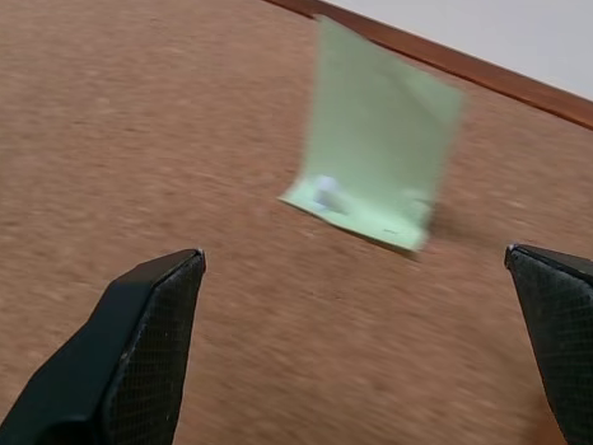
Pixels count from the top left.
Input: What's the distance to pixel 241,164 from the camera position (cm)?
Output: Maybe 19.0 centimetres.
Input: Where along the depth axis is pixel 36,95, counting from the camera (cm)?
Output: Pixel 36,95 sits about 22.0 centimetres away.
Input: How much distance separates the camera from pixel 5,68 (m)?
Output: 0.236 metres from the camera.
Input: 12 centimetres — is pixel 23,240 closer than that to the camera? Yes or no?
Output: No
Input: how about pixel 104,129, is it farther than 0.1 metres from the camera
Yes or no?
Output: Yes
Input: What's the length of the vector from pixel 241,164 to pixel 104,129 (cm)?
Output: 6.2 centimetres or so.
